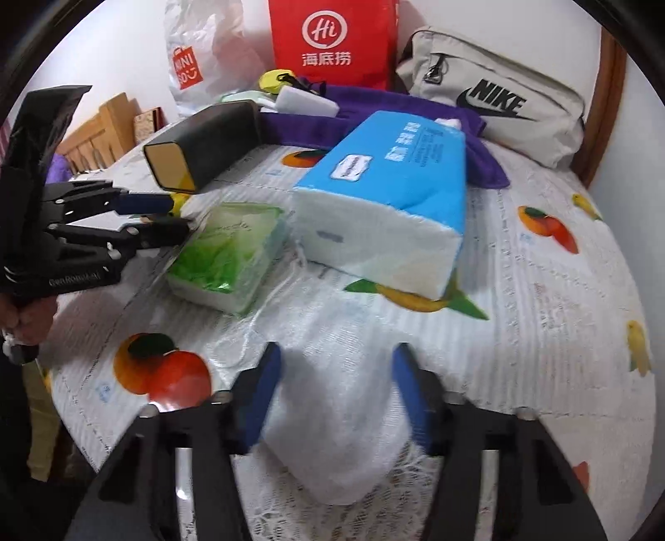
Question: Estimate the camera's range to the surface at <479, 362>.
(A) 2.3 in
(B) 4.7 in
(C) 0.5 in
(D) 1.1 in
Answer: B

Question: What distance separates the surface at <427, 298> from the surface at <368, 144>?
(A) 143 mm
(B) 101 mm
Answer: B

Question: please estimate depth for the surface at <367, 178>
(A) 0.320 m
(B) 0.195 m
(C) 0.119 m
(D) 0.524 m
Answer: C

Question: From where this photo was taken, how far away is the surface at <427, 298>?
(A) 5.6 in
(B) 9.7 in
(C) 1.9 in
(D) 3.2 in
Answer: A

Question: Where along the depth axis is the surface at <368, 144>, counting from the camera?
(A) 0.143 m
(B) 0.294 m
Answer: A

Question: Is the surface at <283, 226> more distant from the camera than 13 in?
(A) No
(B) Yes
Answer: A

